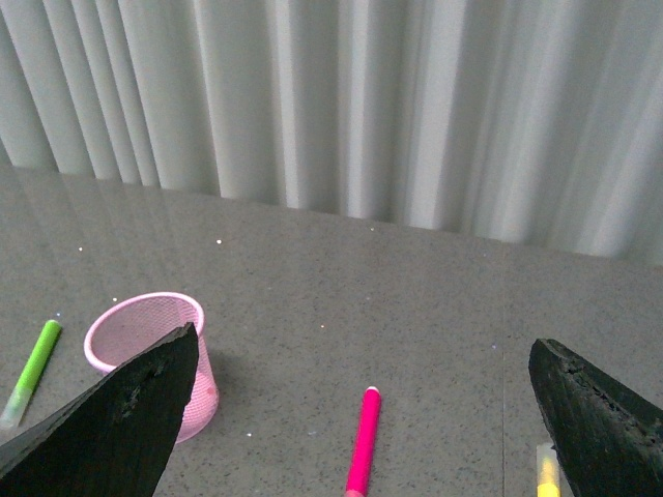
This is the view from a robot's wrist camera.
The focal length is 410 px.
Prompt: If a crop mistakenly cut the green marker at pixel (28, 378) out of the photo, which half was removed, left or right?
Options: right | left
Response: left

Prompt: Which way, left or right in the camera's view, would the green marker at pixel (28, 378) move if kicked on the side turned away from the pink pen at pixel (363, 458)?
Options: right | left
Response: right

Prompt: To drag the cup at pixel (141, 320) toward the centre of the photo, which way should it be pulled, right or left?
Options: right | left
Response: right

Prompt: From the viewpoint of someone standing in front of the camera but facing toward the lens, on which side, right or left, does the pink pen at pixel (363, 458) sit relative to the cup at pixel (141, 320)?
Options: left | right
Response: left

